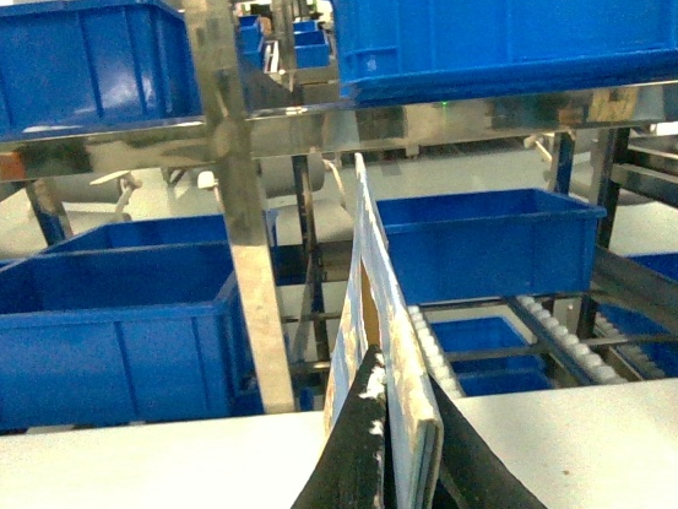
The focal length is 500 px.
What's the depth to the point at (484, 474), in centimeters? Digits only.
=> 6.6
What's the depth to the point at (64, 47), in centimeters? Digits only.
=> 67.6
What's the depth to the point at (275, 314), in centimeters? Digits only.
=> 52.7
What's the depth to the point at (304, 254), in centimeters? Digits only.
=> 120.8
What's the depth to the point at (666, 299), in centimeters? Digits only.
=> 86.4
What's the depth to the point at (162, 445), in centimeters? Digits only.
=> 55.8
